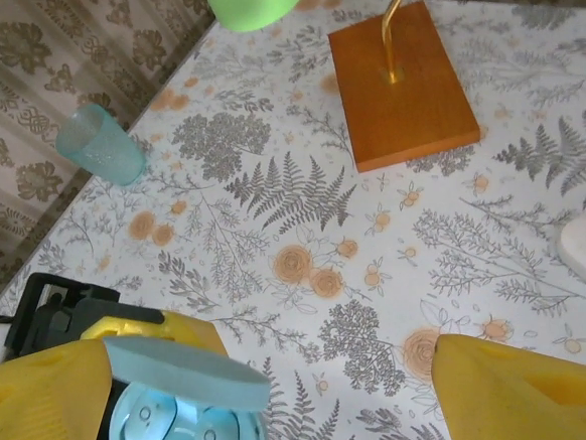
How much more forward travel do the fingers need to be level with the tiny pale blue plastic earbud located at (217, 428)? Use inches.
0.7 inches.
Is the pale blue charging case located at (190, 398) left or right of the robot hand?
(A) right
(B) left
(B)
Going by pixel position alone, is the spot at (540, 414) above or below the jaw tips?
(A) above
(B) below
(B)
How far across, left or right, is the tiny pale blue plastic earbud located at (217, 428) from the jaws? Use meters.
Left: 0.017 meters.
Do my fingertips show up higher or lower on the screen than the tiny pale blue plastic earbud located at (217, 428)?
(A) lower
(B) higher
(B)
